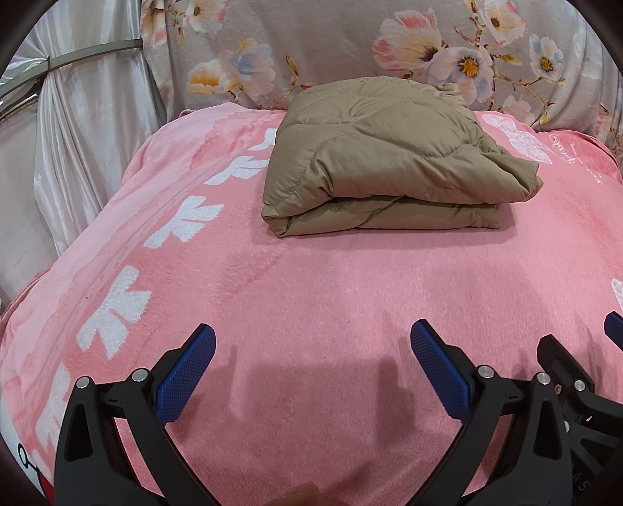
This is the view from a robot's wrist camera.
Prompt: Give me the depth of the tan puffy jacket seen at (389,167).
Response: 15.3 cm.

Prompt: Estimate the camera's range to the pink blanket seen at (312,296).
Response: 16.6 cm.

Prompt: From where this photo was taken, how far away is the point at (352,107)?
Response: 21.2 cm.

Prompt: Does the point at (273,83) appear deeper in the image than the point at (255,359)? Yes or no?
Response: Yes.

Prompt: What's the range from the camera to the point at (488,304)?
Response: 13.0 cm.

Prompt: Of the two, the point at (421,413) and the point at (467,331), which one is farther back?
Response: The point at (467,331).

